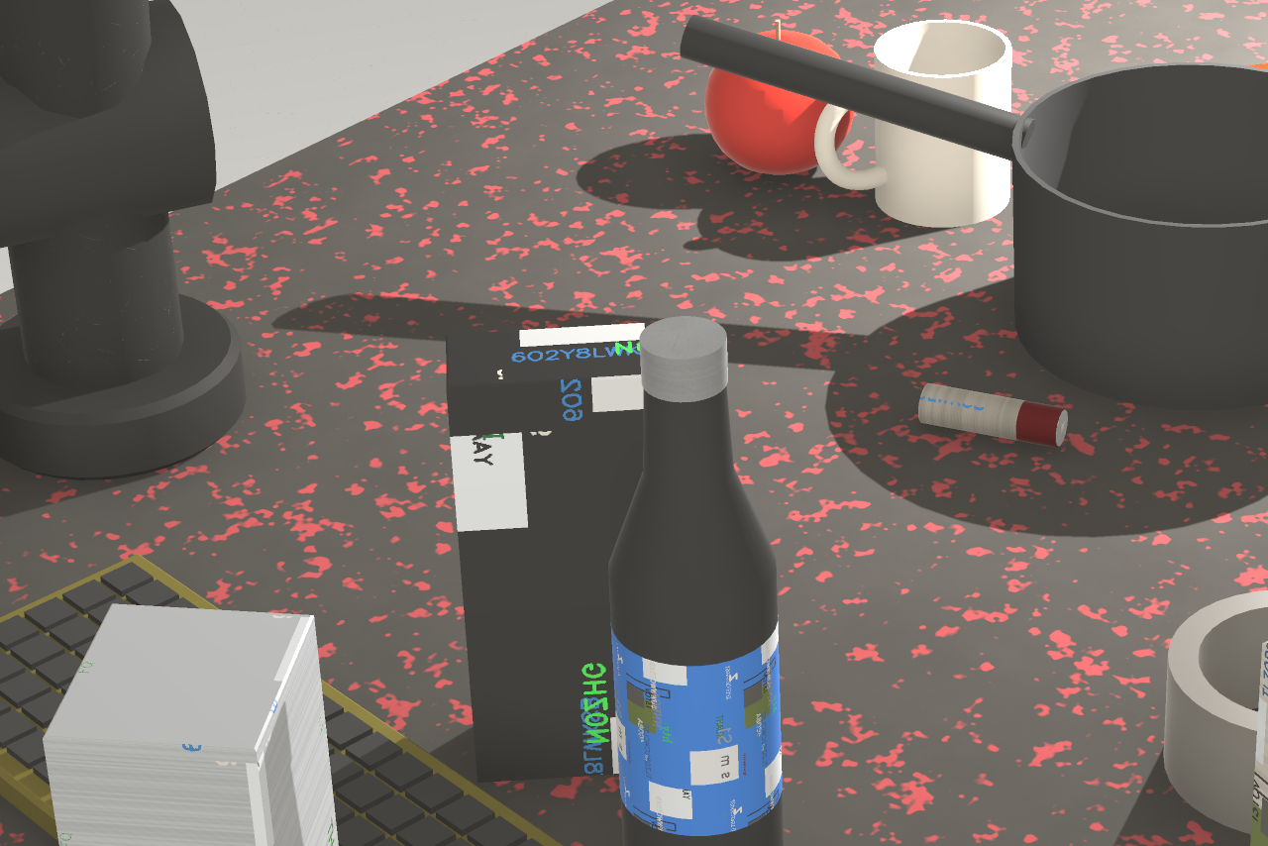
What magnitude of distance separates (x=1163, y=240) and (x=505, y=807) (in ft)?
1.38

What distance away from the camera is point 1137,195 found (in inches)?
67.92

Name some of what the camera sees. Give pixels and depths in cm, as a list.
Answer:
- bottle [694, 616]: 123.3 cm
- mug [920, 160]: 174.8 cm

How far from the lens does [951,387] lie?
1.59 m

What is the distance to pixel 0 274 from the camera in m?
3.73

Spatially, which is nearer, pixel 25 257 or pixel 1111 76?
pixel 25 257

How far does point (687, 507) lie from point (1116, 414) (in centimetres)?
42.8

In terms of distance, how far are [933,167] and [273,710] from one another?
740 mm

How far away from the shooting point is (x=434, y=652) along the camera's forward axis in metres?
1.46

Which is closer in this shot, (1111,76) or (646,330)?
(646,330)

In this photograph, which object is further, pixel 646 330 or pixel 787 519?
pixel 787 519

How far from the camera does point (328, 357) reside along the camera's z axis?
1.68 meters

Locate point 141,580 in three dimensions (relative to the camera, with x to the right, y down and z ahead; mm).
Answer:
(-207, 66, 1487)

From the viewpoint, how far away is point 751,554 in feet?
4.06

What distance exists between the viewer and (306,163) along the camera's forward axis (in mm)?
1855

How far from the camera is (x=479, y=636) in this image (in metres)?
1.35

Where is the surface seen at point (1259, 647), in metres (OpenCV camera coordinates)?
(0.246, 0.088, 1.388)

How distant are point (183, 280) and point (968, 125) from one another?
1.303ft
